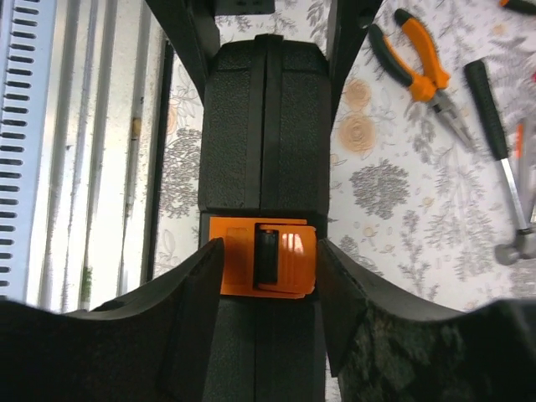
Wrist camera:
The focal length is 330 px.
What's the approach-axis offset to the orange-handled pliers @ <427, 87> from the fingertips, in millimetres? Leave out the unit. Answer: 213
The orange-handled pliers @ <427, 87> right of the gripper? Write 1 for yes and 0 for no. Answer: 1
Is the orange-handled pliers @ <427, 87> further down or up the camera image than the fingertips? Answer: up
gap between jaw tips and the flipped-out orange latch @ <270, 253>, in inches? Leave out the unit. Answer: 0.3
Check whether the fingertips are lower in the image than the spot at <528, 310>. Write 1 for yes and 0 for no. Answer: 0
